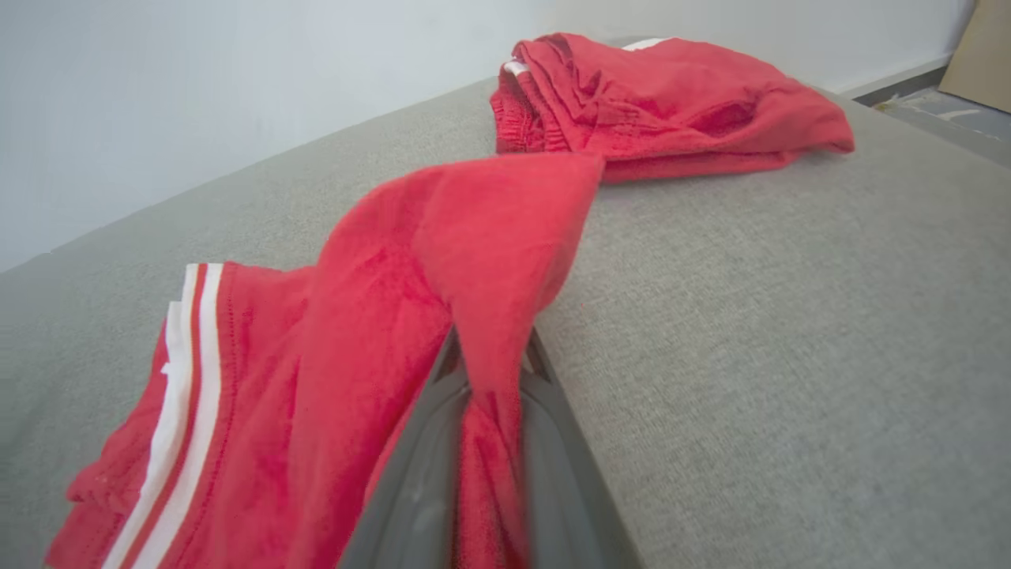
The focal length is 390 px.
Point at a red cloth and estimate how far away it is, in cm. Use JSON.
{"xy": [679, 107], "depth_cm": 19.5}
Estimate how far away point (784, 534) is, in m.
0.105
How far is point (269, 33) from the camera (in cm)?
45.6
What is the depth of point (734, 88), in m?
0.190
